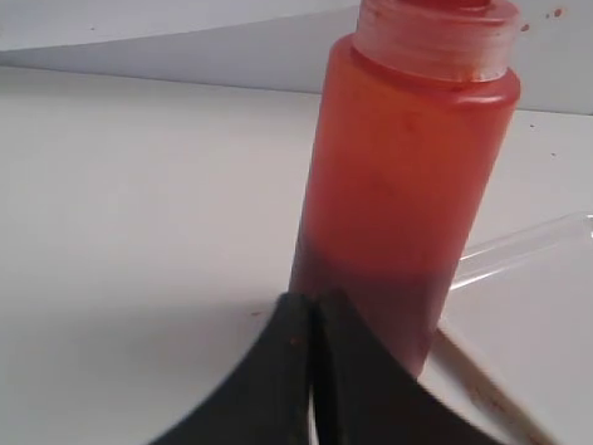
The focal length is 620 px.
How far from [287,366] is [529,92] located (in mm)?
548

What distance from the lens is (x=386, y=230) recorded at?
0.749ft

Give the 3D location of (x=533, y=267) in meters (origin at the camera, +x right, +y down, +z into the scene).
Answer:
(0.147, 0.028, 0.385)

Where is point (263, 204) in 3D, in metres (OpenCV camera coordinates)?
(-0.021, -0.012, 0.394)

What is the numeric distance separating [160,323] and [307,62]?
0.299 m

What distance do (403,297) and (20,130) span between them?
0.300 m

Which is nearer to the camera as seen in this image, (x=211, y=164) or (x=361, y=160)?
(x=361, y=160)

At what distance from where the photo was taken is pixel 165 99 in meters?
0.492

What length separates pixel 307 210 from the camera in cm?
25.0

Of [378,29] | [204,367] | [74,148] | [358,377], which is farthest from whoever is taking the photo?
[74,148]

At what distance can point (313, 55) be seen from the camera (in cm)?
51.6

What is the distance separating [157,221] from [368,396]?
294 mm

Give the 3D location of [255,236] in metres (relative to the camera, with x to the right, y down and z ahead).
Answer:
(-0.024, 0.008, 0.365)

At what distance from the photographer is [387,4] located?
196 millimetres

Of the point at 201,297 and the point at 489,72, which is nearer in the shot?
the point at 489,72

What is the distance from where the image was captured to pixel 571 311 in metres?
0.355

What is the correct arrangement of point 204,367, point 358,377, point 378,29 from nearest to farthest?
1. point 358,377
2. point 378,29
3. point 204,367

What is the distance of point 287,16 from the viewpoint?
1.555 ft

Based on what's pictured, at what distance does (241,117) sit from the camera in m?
0.490

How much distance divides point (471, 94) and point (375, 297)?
0.090m

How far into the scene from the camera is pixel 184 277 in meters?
0.327

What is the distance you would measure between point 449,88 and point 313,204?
72 mm

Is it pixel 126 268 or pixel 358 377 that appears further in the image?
pixel 126 268
